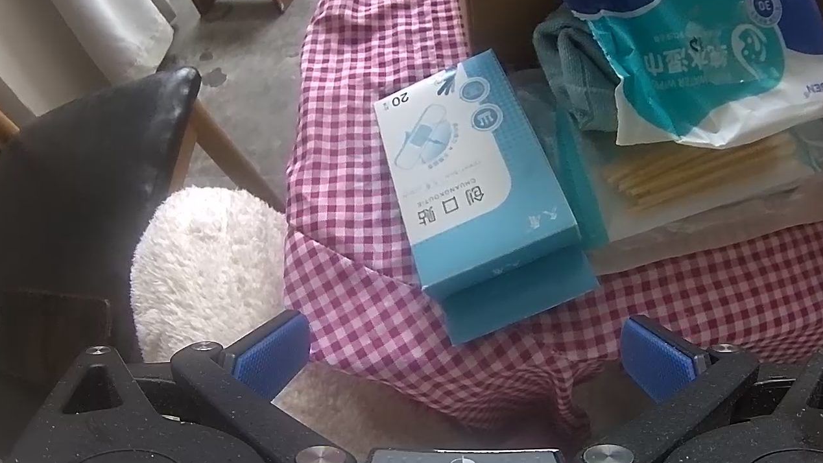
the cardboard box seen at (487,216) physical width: 0.065 metres
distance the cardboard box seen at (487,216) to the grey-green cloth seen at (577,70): 0.075 metres
